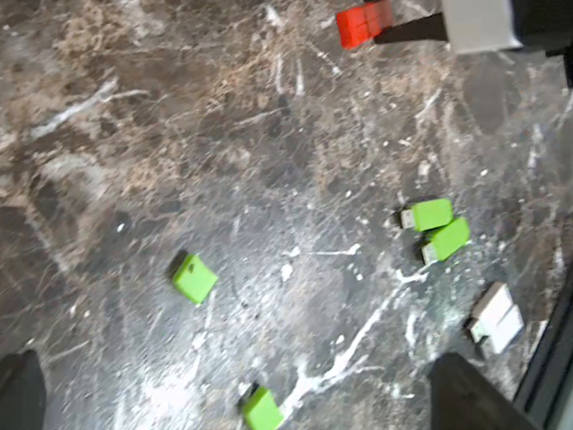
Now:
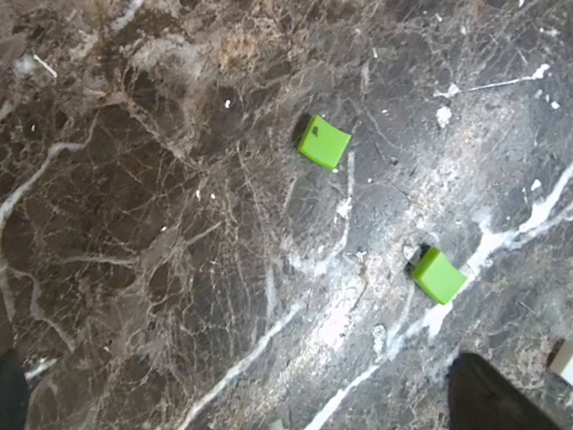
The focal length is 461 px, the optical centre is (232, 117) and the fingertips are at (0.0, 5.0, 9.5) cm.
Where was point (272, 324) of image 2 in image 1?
out of view
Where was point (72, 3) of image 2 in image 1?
out of view
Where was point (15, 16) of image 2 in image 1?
out of view
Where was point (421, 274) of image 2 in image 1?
[249, 410]
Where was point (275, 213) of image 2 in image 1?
[140, 339]
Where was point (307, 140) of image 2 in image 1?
[182, 274]
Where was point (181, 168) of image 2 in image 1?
[62, 282]
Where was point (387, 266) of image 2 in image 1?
[223, 400]
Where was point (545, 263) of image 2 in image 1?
[338, 408]
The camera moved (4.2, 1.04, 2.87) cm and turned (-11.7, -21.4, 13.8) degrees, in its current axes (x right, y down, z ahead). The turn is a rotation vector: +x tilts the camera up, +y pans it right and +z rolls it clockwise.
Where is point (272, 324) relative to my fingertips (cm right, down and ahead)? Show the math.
In image 1: out of view, so can't triangulate
Estimated depth ≈ 20.7 cm
Right of the camera ≈ 1.8 cm
Down from the camera ≈ 8.7 cm
Offset = (right, down, depth) − fingertips = (1.8, 8.7, 20.7) − (0.0, 5.0, 9.5) = (1.8, 3.7, 11.2) cm
Between the fingers? no
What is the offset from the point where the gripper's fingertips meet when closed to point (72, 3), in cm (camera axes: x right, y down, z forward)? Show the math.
In image 1: out of view, so can't triangulate
Estimated depth ≈ 20.0 cm
Right of the camera ≈ -6.9 cm
Down from the camera ≈ -4.6 cm
Offset = (right, down, depth) − fingertips = (-6.9, -4.6, 20.0) − (0.0, 5.0, 9.5) = (-6.9, -9.6, 10.5) cm
Between the fingers? no
